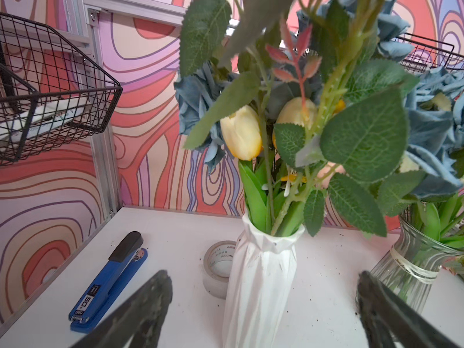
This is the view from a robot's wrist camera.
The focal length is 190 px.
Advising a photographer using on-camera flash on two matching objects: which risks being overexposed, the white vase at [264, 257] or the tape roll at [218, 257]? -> the white vase
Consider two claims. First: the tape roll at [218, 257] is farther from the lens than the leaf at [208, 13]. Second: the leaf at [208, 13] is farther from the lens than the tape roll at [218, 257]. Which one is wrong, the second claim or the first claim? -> the second claim
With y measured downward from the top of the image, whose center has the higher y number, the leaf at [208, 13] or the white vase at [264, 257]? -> the white vase
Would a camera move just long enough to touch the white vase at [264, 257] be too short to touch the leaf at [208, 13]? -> no
